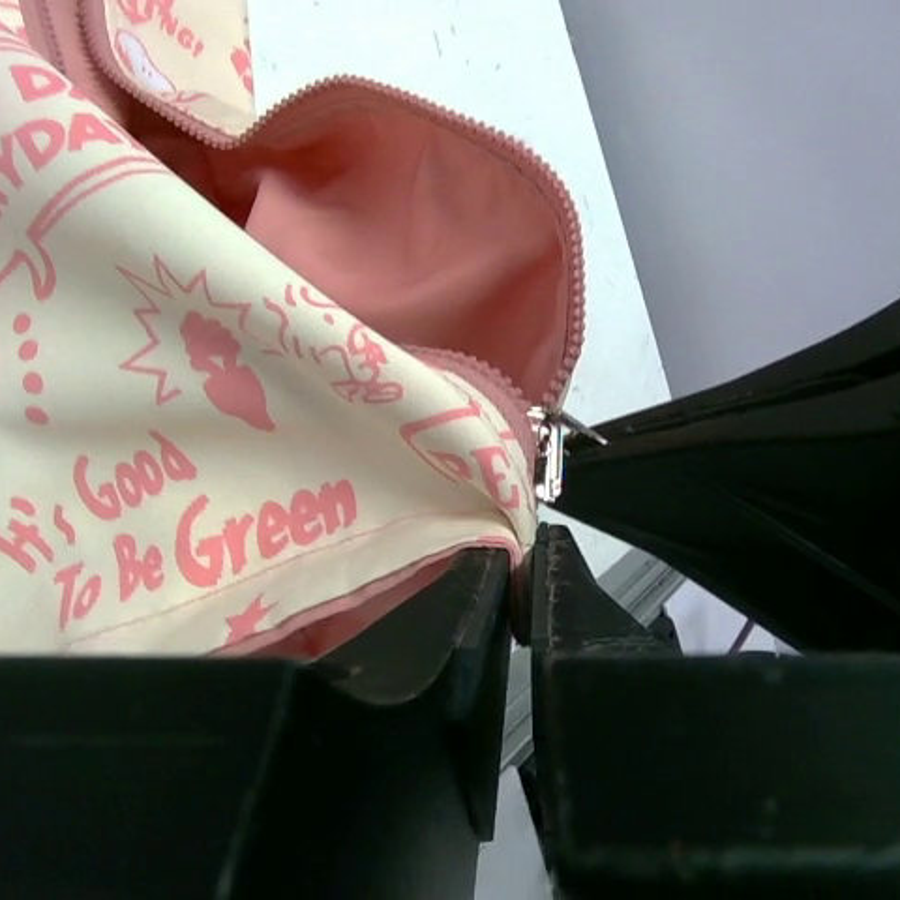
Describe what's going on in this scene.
Black gripper jaws are holding the edge of a cream fabric item printed with pink words and doodles, next to the end of its zipper. The zipper is open, showing a plain pink lining, and the item lies on a white surface. Another black, pointed gripper part reaches in from the right, close to the metal zipper slider.
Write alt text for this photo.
Black grippers at the zipper of an open cream fabric item with pink printing and a pink lining.
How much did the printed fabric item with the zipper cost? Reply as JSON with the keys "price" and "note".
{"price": null, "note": "The photo doesn't show what it cost, so I can't tell."}
Q: lateral offset of the silver zipper slider @ (548, 450) from the end effector's fingertips.
0.4cm right.
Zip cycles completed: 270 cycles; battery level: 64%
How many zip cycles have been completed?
270 cycles
